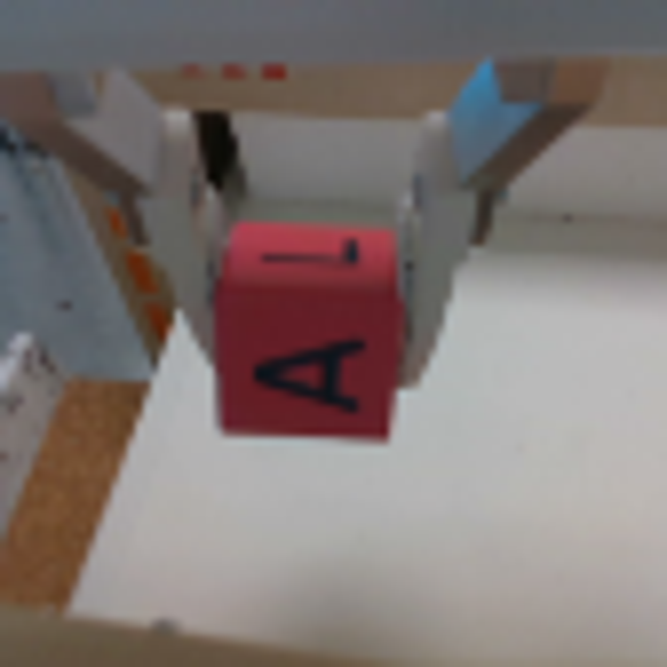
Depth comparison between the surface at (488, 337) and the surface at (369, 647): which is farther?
surface at (488, 337)
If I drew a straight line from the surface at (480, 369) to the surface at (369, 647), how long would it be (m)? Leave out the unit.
0.113
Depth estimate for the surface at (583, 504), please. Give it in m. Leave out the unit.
0.287
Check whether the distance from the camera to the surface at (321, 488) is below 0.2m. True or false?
False.
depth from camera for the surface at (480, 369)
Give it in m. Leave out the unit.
0.324
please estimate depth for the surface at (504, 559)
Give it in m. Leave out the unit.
0.278
